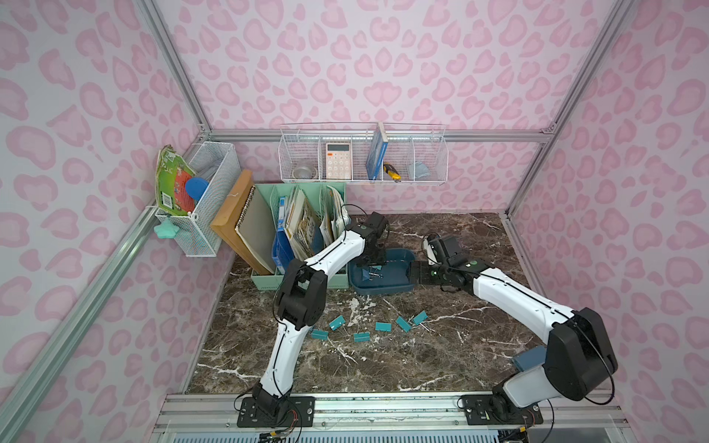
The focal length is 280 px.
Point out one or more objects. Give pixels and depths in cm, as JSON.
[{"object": "white orange calculator", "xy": [339, 165], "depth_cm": 95.8}, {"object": "yellow black small tool", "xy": [390, 170], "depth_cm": 96.4}, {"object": "white mesh side basket", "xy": [199, 234], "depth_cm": 74.6}, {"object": "mint star hook", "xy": [165, 229], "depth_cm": 63.7}, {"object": "green packaged card", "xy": [172, 173], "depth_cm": 73.1}, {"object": "blue round disc", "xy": [195, 186], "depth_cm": 76.9}]
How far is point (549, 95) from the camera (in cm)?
88.9
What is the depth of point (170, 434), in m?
0.724
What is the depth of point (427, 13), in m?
0.738
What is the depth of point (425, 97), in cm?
90.2
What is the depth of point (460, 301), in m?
0.962
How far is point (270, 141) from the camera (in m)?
1.007
